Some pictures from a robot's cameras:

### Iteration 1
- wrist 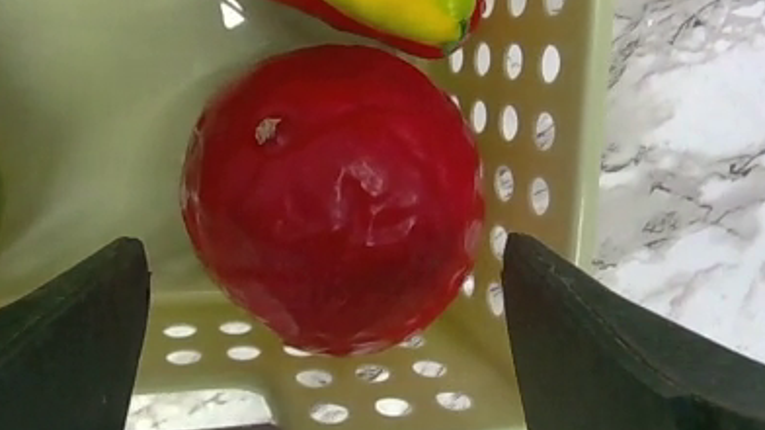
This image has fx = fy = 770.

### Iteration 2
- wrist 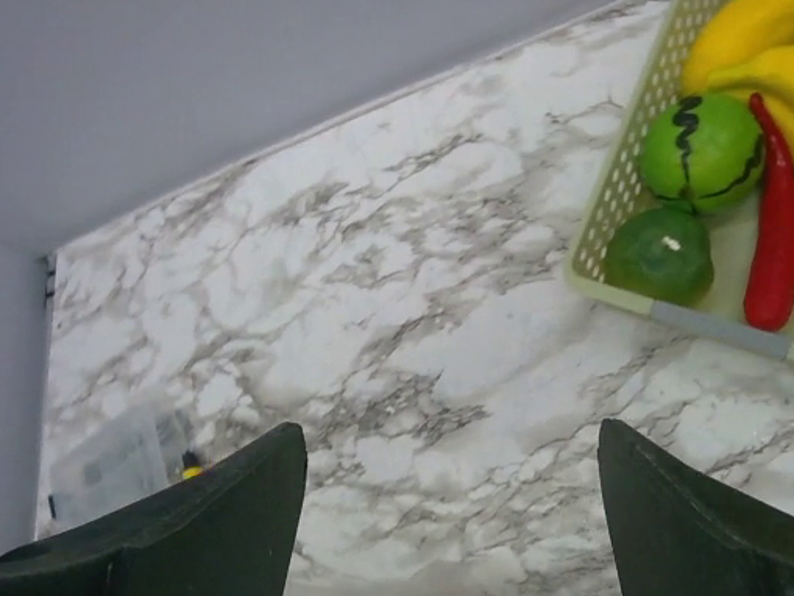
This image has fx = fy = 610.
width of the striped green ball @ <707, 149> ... 7.8 cm.
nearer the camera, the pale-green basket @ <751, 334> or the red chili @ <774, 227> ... The pale-green basket.
